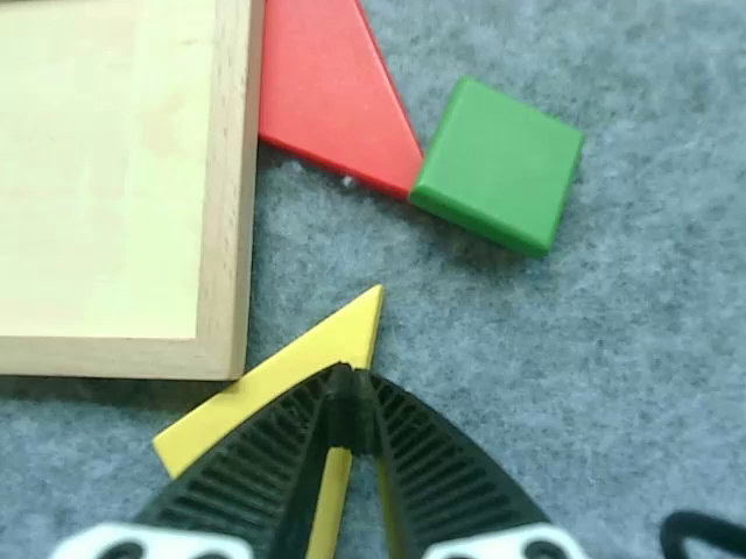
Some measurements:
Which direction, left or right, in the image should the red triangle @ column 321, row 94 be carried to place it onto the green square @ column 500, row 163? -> right
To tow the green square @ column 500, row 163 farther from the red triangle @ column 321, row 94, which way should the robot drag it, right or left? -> right
